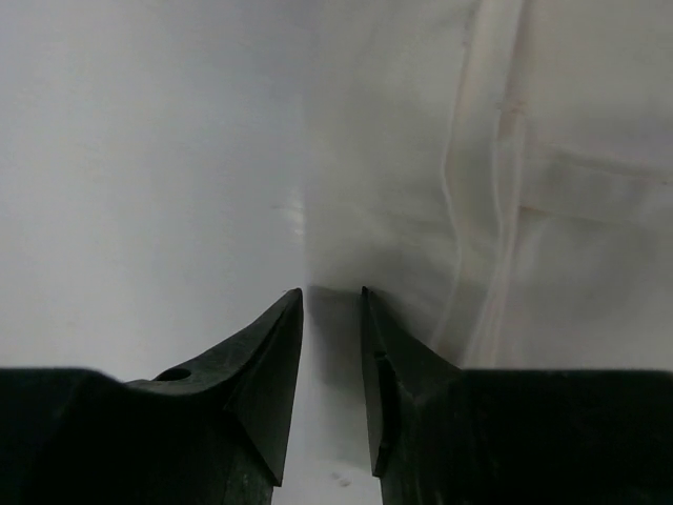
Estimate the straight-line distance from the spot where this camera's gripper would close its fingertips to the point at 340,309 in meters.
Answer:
0.017

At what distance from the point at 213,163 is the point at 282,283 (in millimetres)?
56

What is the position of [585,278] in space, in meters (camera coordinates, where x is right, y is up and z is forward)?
(0.074, -0.009, 0.126)

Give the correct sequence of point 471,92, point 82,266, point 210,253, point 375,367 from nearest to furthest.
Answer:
point 375,367 < point 471,92 < point 210,253 < point 82,266

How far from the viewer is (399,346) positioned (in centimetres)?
9.3

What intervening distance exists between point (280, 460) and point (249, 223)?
9.3 cm

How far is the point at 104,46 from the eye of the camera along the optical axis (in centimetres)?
17.0

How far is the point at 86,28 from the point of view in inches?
6.71

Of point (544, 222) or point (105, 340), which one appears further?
point (105, 340)

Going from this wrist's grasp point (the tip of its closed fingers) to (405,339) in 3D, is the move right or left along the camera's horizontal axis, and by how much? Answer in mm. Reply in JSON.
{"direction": "right", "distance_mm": 20}

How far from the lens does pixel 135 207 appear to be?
0.188 m

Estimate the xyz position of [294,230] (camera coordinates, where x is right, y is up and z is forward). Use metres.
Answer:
(-0.020, 0.008, 0.163)

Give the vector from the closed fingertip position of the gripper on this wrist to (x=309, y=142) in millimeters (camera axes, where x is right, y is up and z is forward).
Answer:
(-8, 58, 1)

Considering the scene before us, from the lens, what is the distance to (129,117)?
175 millimetres

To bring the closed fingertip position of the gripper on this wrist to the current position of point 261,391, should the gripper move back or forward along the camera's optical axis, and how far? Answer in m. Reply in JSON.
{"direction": "back", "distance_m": 0.067}

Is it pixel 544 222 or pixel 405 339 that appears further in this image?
pixel 544 222

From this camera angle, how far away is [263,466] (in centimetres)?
8.4

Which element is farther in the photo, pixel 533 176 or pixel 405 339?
pixel 533 176

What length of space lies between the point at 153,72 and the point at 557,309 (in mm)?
175

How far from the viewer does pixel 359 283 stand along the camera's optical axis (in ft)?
0.521

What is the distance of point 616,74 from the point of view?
0.350 ft

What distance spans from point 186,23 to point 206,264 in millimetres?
96

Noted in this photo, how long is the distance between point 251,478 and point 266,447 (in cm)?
1.1

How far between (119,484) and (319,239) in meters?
0.124

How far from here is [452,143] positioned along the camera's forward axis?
13.0 cm

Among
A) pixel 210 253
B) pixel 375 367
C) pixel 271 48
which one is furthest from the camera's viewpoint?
pixel 210 253

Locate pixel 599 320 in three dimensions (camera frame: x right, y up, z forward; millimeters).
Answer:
(79, -22, 127)
